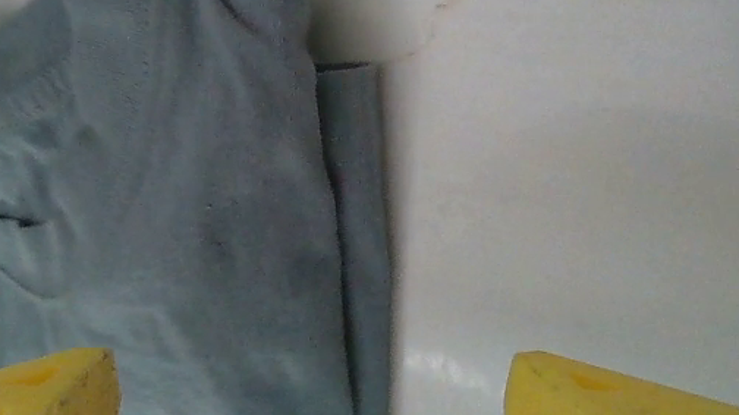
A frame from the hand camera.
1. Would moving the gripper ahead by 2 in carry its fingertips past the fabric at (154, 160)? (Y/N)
N
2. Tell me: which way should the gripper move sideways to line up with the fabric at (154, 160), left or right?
Left
